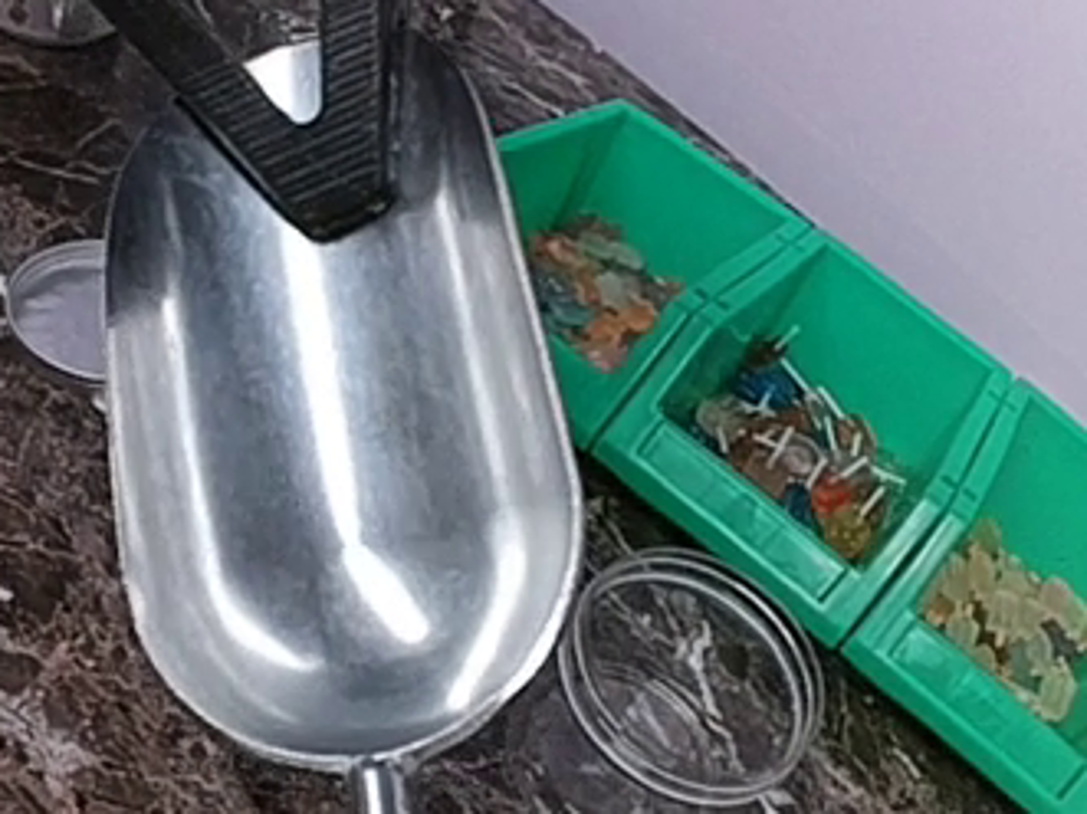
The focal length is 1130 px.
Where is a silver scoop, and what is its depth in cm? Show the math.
Pixel: (339, 444)
Endpoints: (172, 688), (573, 588)
Span in the image = √((573 - 172)² + (688 - 588)²) = 413 px
True span ≈ 5.2 cm
Distance from the camera = focal length × true span / span in the image = 1130 × 5.2 / 413 = 14.2 cm
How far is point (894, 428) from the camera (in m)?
0.524
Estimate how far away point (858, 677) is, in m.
0.424
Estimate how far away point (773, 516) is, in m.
0.409
